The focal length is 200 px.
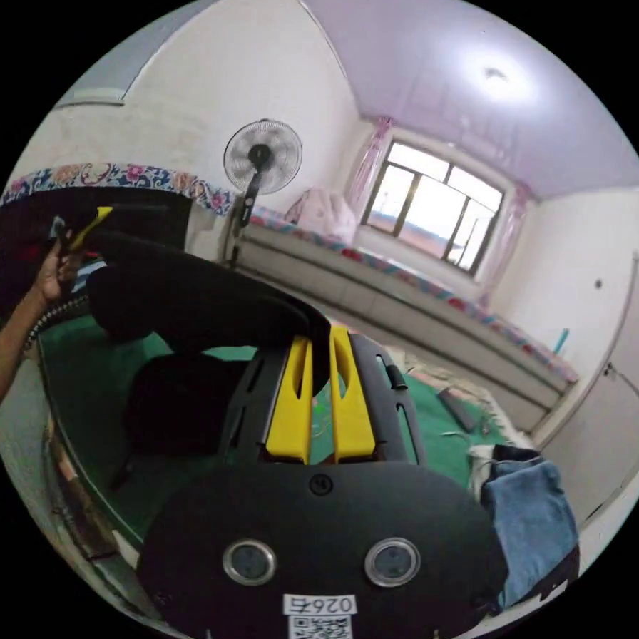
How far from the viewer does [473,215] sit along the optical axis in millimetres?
2706

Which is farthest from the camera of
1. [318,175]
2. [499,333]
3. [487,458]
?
[318,175]

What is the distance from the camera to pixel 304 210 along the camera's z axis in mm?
2327

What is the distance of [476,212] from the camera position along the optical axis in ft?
8.731

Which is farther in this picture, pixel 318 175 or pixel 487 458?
pixel 318 175

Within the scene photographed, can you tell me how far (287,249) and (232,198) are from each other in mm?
646

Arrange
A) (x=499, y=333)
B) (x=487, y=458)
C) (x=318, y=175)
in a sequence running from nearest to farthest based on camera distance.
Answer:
(x=487, y=458) < (x=499, y=333) < (x=318, y=175)

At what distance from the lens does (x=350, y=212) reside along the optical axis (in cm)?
274.7

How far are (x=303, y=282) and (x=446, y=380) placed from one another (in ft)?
3.939

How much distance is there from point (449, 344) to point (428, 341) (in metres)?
0.175

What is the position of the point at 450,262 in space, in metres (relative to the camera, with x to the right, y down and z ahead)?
(2.358, -1.064, 3.118)

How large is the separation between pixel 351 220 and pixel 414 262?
4.250ft

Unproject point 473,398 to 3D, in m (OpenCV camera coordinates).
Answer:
(0.748, 0.370, 0.748)

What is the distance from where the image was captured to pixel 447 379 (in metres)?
0.843

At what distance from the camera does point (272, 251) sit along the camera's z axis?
1556mm

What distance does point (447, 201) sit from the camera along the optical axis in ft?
9.204

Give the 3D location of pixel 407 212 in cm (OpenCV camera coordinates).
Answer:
(154.3, -193.2, 310.6)

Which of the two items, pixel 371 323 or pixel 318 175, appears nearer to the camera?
pixel 371 323

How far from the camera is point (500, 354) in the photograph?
124.0 centimetres

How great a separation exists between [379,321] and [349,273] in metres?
0.426

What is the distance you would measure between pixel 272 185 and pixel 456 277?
3331mm

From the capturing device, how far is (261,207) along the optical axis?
6.411 ft

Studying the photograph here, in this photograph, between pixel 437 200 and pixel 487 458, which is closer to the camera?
pixel 487 458
